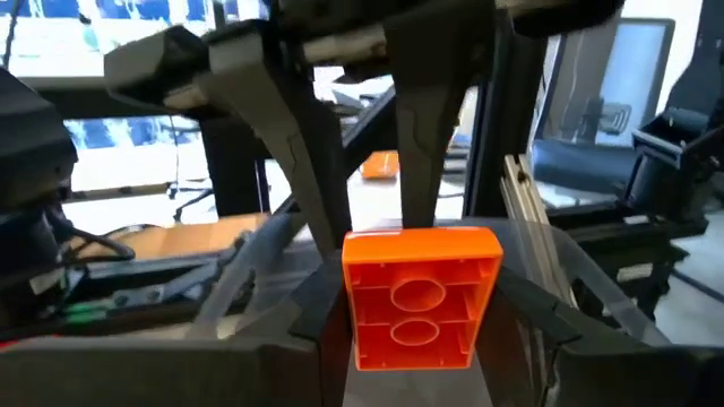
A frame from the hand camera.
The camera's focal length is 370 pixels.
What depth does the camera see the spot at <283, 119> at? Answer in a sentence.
The spot at <283, 119> has a depth from the camera of 121 millimetres.
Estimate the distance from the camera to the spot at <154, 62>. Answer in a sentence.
The range from the camera to the spot at <154, 62> is 127 millimetres.
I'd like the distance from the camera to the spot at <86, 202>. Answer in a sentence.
From the lens, the spot at <86, 202> is about 2049 millimetres away.
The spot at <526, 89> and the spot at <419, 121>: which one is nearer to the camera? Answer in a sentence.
When the spot at <526, 89> and the spot at <419, 121> are compared by distance to the camera, the closer is the spot at <419, 121>.
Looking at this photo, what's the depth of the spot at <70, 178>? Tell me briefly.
The depth of the spot at <70, 178> is 245 millimetres.
